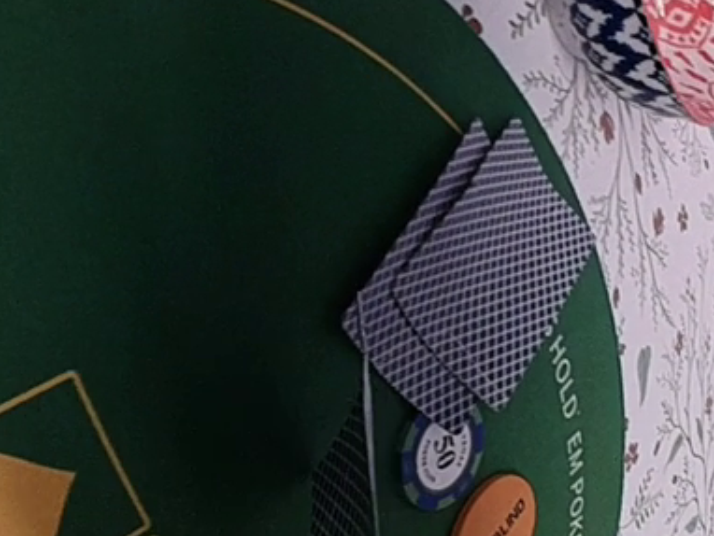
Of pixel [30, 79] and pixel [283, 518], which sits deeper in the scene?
pixel [283, 518]
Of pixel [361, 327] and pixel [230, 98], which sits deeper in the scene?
pixel [361, 327]
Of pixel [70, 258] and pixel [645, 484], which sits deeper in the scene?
pixel [645, 484]
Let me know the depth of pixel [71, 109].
12.3 cm
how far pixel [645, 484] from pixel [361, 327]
24.8 cm
